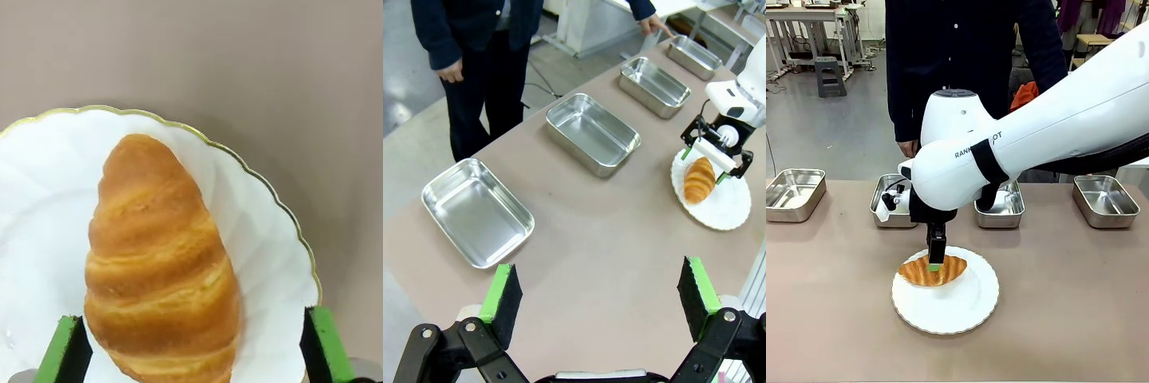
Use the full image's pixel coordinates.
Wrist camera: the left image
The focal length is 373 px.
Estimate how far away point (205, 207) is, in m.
0.152
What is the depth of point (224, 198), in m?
0.160
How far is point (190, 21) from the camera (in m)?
0.145
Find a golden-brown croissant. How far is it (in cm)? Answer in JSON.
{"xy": [160, 276], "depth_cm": 13.9}
